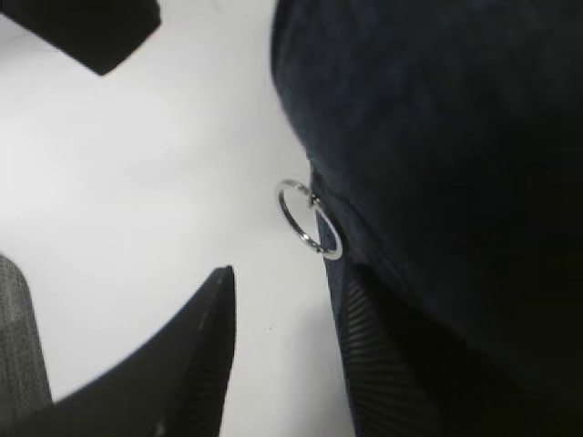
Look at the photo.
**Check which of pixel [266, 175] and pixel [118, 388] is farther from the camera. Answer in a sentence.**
Pixel [266, 175] is more distant.

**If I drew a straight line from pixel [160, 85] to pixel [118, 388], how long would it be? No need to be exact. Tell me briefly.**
10 in

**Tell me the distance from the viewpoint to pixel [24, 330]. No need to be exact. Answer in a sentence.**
The depth is 8 in.

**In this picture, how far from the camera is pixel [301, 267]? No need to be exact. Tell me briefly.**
Maybe 8 in.

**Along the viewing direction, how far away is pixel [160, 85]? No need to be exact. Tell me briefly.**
About 11 in.

